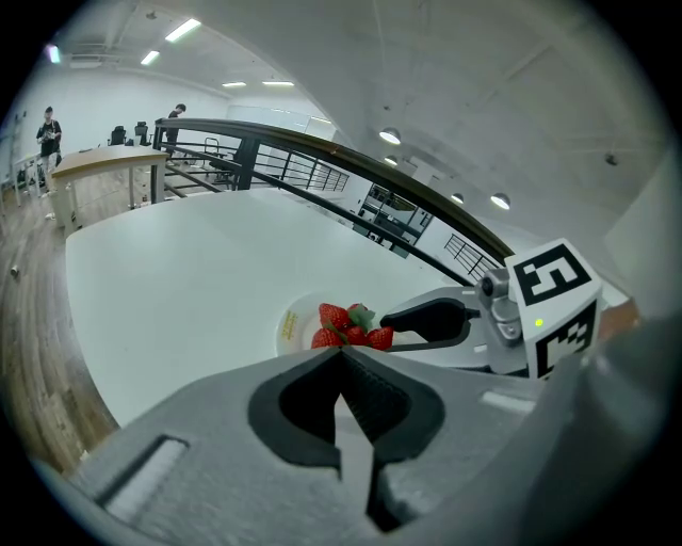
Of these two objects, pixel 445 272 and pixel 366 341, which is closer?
pixel 366 341

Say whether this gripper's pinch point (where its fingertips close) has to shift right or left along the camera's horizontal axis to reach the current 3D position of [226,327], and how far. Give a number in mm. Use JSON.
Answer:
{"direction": "left", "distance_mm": 126}

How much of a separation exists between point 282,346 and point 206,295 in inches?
4.40

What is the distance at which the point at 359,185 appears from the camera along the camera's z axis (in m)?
7.451

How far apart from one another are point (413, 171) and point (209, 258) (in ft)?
25.730

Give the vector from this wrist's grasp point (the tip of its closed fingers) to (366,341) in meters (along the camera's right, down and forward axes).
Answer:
(0.021, 0.023, 0.046)

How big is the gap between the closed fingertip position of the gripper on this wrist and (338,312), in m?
0.063

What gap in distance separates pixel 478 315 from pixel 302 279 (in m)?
0.238

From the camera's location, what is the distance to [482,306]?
0.411 ft

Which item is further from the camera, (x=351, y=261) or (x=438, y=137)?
(x=438, y=137)

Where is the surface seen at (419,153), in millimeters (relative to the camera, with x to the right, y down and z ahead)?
(3263, -4628, 5229)

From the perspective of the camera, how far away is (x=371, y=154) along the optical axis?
20.586 feet

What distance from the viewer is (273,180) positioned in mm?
688

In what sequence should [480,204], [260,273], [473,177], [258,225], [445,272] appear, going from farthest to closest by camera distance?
[480,204], [473,177], [445,272], [258,225], [260,273]

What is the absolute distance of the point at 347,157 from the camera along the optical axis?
1.779 ft

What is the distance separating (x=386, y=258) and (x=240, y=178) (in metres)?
0.830

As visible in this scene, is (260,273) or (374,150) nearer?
(260,273)

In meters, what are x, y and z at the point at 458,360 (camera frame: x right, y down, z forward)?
(0.095, 0.073, 0.098)

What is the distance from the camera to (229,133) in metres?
0.622

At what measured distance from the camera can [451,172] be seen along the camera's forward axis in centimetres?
520.0

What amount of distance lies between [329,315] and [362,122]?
22.430ft

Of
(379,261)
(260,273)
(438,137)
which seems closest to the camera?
(260,273)

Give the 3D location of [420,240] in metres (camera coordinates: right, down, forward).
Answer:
(4.350, -1.469, 7.875)

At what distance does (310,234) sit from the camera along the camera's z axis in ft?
1.326

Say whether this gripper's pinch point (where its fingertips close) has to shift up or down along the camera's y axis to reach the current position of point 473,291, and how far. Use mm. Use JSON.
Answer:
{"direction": "up", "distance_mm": 27}

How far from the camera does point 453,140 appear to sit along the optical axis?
342.3 cm

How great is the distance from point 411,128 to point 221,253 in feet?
21.282
